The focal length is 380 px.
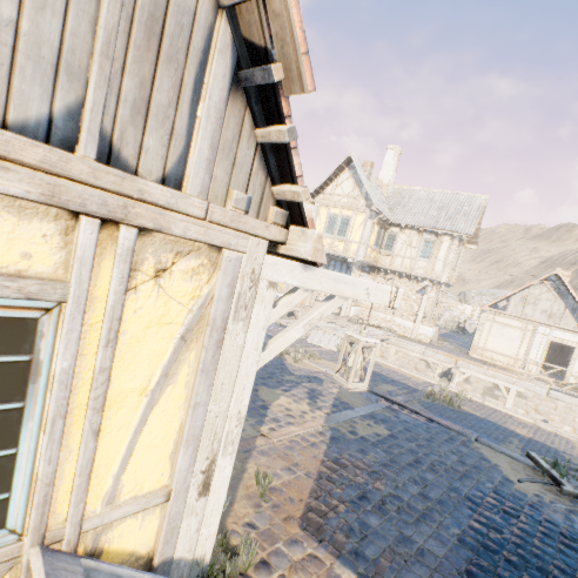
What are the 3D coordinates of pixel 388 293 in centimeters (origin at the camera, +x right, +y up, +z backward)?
(94, -5, -351)

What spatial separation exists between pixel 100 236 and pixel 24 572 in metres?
1.91

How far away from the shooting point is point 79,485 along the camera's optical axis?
2143 millimetres

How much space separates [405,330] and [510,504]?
769 inches

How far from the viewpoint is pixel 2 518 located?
192 cm

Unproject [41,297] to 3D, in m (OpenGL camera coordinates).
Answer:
(-1.17, -0.05, -1.82)

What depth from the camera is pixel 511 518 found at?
533 centimetres

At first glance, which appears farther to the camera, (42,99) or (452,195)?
(452,195)

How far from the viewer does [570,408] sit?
17.2m

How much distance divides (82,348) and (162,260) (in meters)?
0.65

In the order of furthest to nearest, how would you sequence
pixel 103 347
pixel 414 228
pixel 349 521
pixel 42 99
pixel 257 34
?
pixel 414 228
pixel 349 521
pixel 257 34
pixel 103 347
pixel 42 99

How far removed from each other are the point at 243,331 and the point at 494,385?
19966 millimetres

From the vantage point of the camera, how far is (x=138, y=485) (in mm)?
2488

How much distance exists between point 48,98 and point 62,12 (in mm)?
355

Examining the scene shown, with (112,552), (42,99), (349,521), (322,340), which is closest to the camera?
(42,99)

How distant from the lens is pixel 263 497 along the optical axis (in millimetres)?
4357

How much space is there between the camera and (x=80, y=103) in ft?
6.00

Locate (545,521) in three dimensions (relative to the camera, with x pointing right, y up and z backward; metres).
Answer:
(3.98, -3.60, -5.49)

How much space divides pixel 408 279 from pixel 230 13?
80.2ft

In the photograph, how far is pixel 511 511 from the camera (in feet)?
18.1

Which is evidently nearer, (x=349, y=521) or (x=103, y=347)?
(x=103, y=347)

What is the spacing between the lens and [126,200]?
199 cm

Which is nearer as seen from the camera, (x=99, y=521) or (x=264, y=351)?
(x=99, y=521)
